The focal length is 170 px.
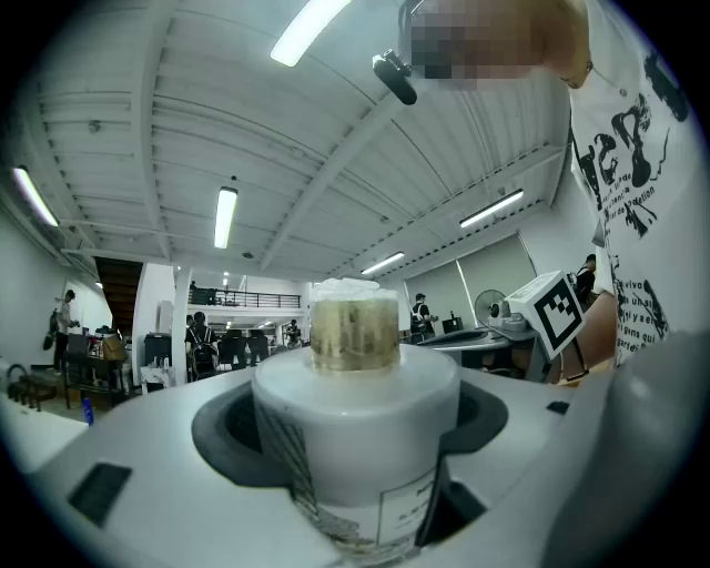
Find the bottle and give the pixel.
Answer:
(355,412)

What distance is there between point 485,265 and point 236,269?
21.116 ft

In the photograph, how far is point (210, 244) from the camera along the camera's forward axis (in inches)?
104.94

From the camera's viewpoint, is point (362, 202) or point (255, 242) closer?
point (362, 202)

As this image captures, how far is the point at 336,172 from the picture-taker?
70.55 inches

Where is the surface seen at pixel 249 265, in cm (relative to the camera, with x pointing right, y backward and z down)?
(-259.1, -365.4, -39.9)

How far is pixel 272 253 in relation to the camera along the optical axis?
3.13m

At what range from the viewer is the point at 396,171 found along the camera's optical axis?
2031 millimetres

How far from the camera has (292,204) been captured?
227.0 centimetres

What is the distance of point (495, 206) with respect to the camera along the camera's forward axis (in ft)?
8.13

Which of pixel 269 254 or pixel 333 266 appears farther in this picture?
pixel 333 266

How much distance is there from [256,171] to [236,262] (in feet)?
8.46

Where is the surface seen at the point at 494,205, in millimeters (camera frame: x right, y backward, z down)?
(2604, -2473, -1443)

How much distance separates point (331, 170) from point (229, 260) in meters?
3.16

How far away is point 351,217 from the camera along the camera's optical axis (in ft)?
9.29

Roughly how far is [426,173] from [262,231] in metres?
2.83

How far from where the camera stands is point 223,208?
5.224ft

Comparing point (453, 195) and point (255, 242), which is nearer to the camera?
point (453, 195)
